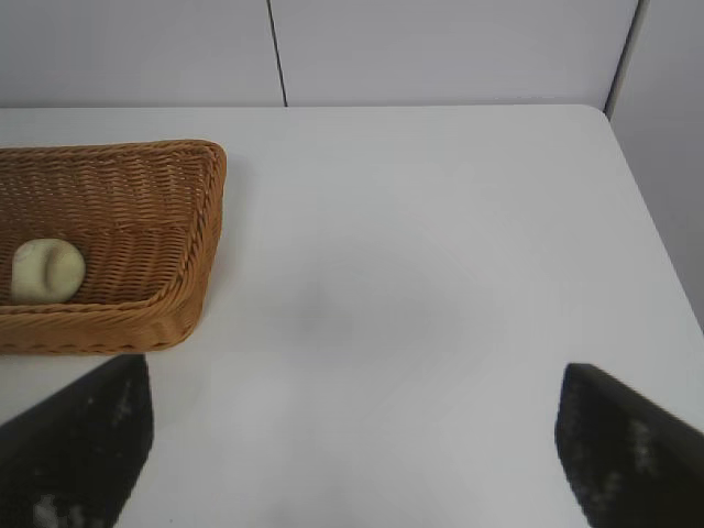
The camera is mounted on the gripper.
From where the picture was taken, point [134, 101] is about 69.4 cm away.
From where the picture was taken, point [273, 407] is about 39.3 cm away.
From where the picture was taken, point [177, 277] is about 37.4 cm away.
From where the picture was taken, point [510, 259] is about 48.8 cm away.
